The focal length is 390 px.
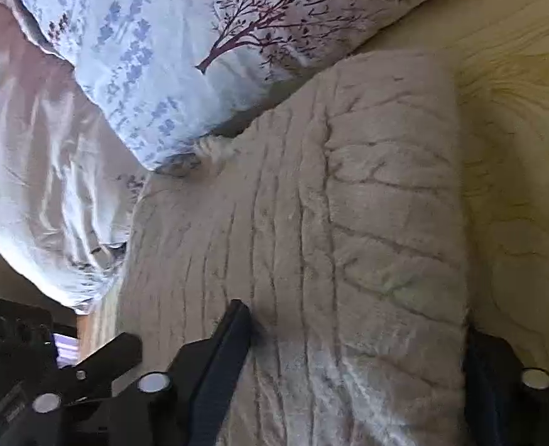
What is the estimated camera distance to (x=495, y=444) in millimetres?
58

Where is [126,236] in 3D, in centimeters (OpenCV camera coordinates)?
(-16.8, 1.6, 41.6)

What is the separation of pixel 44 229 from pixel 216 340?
0.440 m

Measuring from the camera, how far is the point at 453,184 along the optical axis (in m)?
0.095

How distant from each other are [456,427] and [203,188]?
19.2 cm

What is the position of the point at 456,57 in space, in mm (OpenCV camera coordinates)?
(74, -70, 138)

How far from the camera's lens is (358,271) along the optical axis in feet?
0.319

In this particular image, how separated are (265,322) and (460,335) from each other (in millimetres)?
59

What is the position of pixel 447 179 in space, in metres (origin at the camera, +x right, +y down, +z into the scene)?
(0.045, -0.011, 0.095)

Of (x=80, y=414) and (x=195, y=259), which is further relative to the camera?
(x=195, y=259)

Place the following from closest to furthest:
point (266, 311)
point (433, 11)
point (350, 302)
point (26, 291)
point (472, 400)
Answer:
point (472, 400), point (350, 302), point (266, 311), point (433, 11), point (26, 291)

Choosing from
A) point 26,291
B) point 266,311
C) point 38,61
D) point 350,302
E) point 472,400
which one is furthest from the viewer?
point 26,291

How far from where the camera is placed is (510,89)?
11.3 centimetres

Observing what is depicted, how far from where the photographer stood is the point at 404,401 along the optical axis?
3.09 inches

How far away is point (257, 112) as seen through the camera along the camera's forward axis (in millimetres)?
223

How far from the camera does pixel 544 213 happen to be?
9.4 cm

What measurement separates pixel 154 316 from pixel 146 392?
116 millimetres

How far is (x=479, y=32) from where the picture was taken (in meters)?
0.130

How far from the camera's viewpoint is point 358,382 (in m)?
0.087

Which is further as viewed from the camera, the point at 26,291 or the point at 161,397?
the point at 26,291

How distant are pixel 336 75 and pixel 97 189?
1.006 ft

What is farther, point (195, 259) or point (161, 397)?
point (195, 259)

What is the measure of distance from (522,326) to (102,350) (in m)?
0.202
